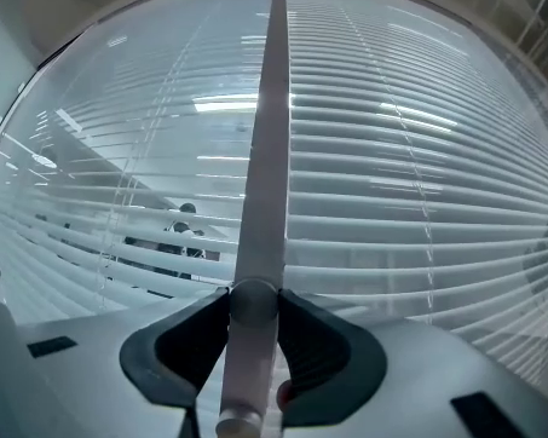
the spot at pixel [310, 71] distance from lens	18.9 cm
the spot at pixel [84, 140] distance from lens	18.8 cm
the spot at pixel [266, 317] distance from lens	11.6 cm
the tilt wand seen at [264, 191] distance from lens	14.1 cm
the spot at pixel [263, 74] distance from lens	17.2 cm
